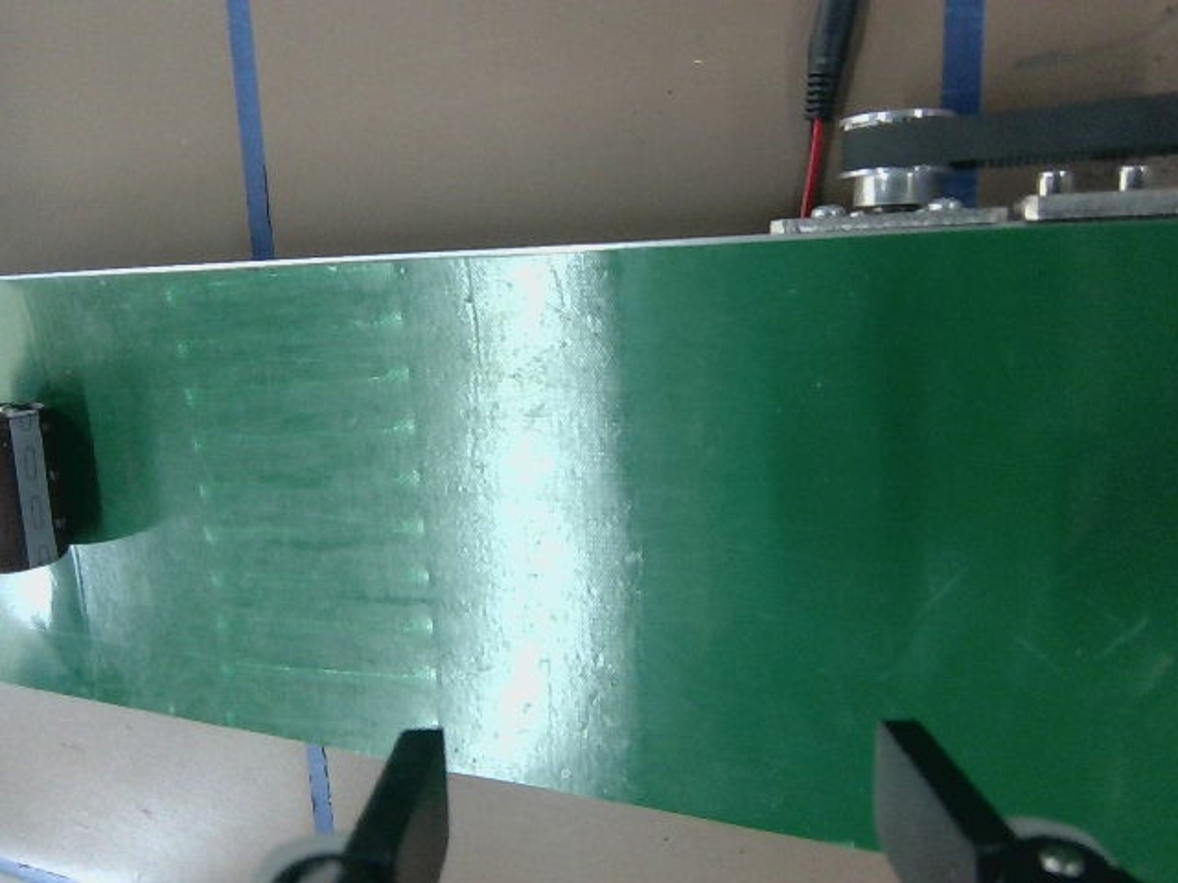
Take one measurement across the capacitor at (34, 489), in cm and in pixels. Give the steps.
True size ≈ 5.5 cm
Edges: (34, 403), (34, 567)
Size in pixels = 567 − 403 = 164 px
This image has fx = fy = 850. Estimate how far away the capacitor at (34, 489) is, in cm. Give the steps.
Distance = focal length × true size ÷ size in pixels = 850 × 5.5 ÷ 164 = 28.5 cm
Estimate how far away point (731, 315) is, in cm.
20.1
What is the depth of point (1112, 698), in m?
0.189
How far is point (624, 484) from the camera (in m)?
0.220
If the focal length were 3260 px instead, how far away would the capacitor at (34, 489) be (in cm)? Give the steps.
Distance = focal length × true size ÷ size in pixels = 3260 × 5.5 ÷ 164 = 109.3 cm
